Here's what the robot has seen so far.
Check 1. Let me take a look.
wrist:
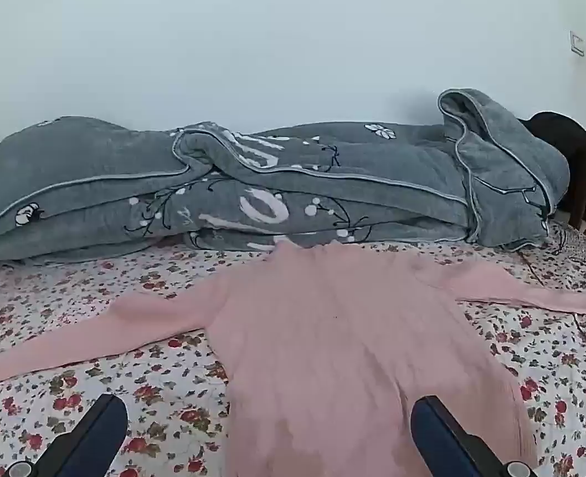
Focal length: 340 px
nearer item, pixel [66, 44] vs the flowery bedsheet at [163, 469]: the flowery bedsheet at [163, 469]
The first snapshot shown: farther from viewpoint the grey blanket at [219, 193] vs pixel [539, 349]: the grey blanket at [219, 193]
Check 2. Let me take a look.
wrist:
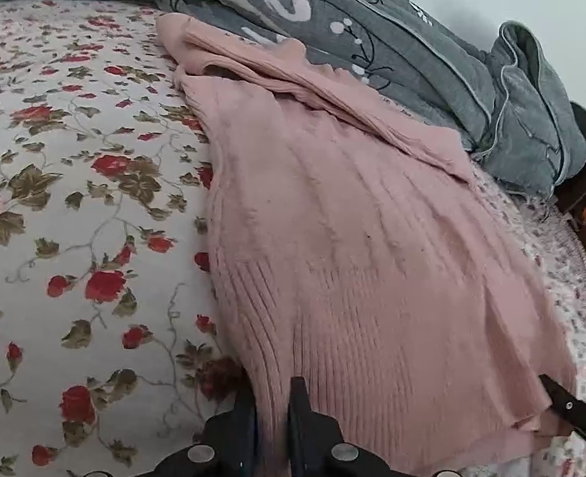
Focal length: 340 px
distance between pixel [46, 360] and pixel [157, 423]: 43 mm
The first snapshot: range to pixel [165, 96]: 885 mm
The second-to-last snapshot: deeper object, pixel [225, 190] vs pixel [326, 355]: pixel [225, 190]
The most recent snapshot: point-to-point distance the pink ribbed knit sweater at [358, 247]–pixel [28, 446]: 162 mm
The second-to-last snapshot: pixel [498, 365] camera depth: 335 mm
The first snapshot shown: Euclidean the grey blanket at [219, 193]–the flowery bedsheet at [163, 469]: 513 mm
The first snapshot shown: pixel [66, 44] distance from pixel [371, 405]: 1203 mm
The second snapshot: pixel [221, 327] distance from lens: 116 mm
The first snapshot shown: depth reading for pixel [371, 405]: 317 mm
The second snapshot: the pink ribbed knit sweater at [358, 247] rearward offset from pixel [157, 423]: 74 mm
